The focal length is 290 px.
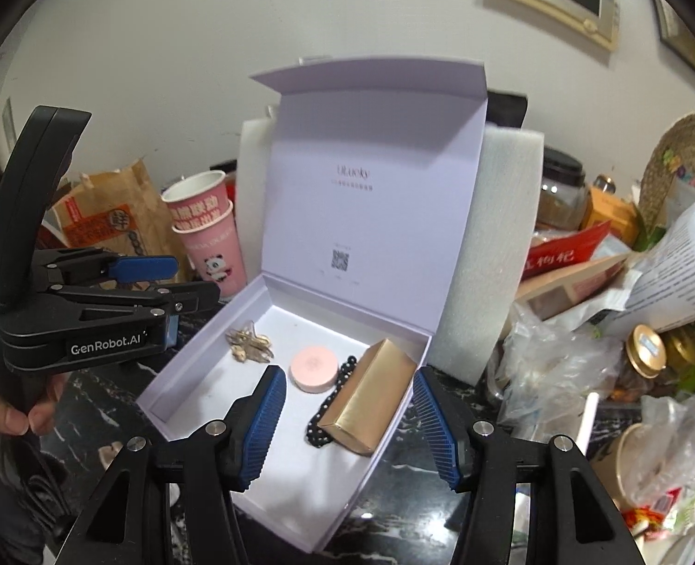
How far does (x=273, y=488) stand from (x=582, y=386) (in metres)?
0.276

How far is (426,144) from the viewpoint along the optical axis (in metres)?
0.222

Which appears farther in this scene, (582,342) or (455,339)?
(455,339)

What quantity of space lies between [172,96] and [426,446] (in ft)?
2.568

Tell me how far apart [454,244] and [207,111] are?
0.563 meters

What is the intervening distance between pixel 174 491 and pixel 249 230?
330mm

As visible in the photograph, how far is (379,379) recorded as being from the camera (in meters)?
0.243

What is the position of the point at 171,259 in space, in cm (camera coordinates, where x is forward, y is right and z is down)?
(19.1, -13.6, -1.9)

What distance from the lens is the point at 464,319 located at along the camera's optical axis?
0.249 metres

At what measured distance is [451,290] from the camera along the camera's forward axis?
250 millimetres

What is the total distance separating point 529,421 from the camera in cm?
18.7

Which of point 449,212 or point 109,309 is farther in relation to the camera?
point 449,212

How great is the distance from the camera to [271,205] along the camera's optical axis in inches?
12.63

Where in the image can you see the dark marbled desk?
(448, 536)

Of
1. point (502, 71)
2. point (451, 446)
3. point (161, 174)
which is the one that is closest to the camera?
point (451, 446)

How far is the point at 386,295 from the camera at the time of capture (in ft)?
0.914

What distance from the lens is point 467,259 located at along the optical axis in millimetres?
233

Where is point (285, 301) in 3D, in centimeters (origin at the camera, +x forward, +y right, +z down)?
(36.3, -8.0, 2.5)
